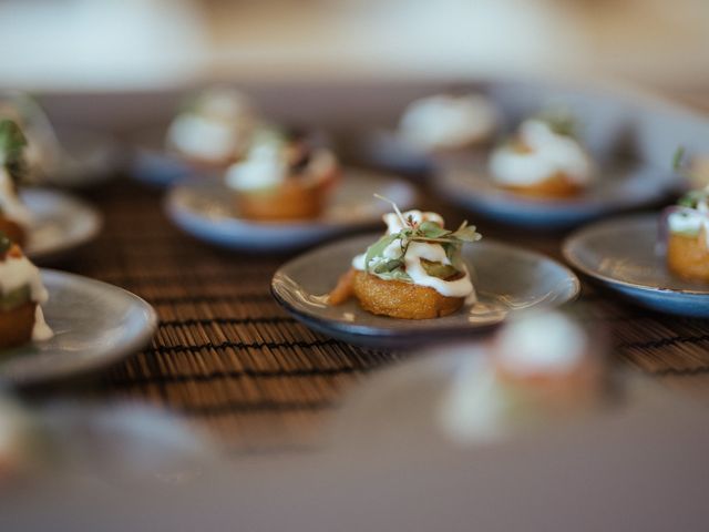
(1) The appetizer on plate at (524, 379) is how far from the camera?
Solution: 15.5 in
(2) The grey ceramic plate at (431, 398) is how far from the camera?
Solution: 15.6 in
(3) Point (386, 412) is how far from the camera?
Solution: 15.6 in
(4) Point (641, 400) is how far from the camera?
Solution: 15.8 in
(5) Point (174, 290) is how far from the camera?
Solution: 22.8 in
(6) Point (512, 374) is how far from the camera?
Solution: 15.6 in
